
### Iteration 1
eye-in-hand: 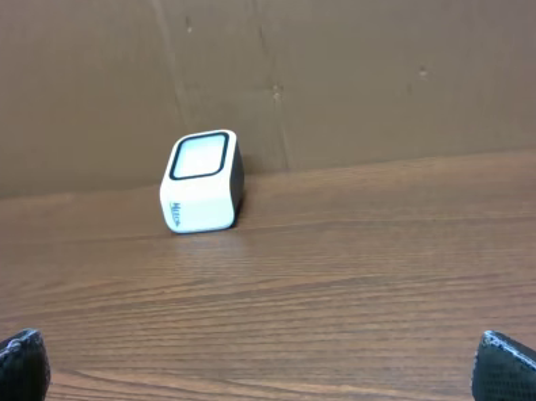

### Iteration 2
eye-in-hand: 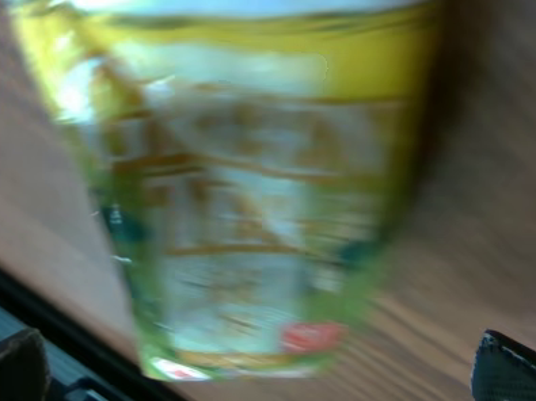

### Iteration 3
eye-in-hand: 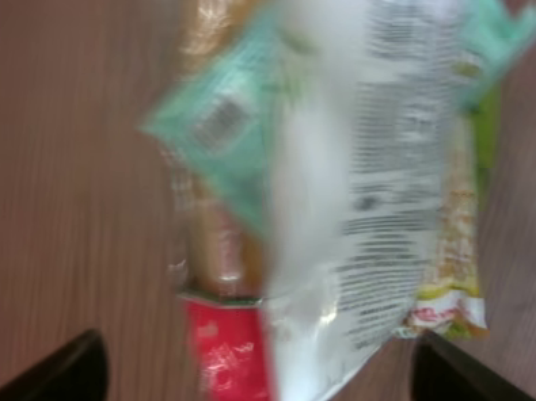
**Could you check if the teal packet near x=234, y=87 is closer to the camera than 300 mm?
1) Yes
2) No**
1

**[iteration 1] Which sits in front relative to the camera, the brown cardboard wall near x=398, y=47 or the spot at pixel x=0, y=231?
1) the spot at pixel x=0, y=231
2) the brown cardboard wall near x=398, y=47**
2

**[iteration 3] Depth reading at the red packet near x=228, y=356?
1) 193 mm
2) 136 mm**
1

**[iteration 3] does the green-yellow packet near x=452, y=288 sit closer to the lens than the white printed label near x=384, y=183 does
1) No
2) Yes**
1

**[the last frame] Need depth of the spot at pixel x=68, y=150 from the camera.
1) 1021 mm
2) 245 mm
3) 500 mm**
2

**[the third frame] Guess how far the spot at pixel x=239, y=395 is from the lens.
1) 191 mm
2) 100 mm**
1

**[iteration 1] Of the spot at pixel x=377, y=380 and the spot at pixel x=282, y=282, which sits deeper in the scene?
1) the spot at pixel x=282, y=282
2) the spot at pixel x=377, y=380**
1

